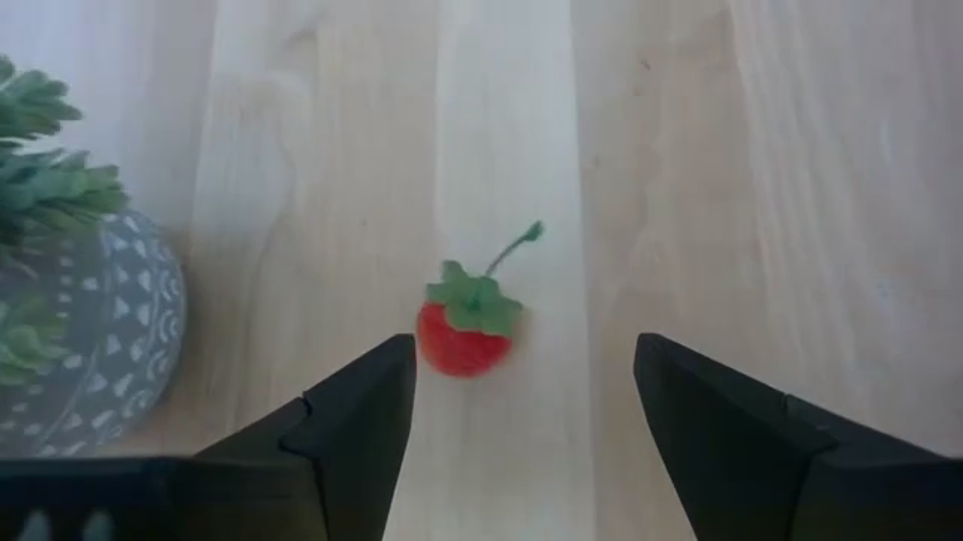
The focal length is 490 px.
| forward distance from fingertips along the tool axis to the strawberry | 0.027 m |
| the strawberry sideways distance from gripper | Left by 0.014 m |
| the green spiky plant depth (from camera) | 0.100 m |
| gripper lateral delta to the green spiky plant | Left by 0.099 m |
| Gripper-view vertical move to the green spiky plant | Up |
